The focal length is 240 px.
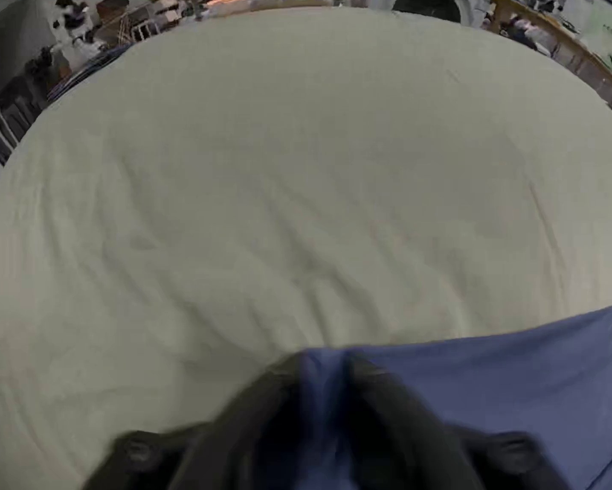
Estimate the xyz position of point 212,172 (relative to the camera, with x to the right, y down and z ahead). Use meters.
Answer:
(-0.066, -0.050, 0.158)

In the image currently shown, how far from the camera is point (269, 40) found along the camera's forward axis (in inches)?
11.19

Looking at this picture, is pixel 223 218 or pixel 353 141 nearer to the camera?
pixel 223 218

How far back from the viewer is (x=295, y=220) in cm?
13.8

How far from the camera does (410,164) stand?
154mm

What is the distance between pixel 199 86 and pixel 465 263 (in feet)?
0.999

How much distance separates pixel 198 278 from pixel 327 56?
0.940 feet

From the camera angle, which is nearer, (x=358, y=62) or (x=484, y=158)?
(x=484, y=158)

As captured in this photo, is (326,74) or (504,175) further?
(326,74)

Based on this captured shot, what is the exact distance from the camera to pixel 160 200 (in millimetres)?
151

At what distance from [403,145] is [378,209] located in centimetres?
6.5

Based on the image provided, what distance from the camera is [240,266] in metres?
0.129

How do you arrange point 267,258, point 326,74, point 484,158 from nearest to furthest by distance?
point 267,258 < point 484,158 < point 326,74

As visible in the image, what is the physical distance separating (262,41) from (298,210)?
0.331 meters

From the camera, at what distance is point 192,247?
0.136m

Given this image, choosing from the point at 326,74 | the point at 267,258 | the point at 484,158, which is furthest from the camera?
the point at 326,74

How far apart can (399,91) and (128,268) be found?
0.900 ft

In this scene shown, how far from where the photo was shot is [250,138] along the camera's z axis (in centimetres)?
17.1

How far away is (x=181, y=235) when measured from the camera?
139 mm

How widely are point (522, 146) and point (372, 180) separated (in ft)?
0.592

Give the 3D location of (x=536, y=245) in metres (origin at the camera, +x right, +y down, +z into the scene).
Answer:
(0.165, 0.000, 0.122)

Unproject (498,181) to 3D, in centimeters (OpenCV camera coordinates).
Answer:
(14.9, -5.0, 14.6)

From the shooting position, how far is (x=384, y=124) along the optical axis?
173mm
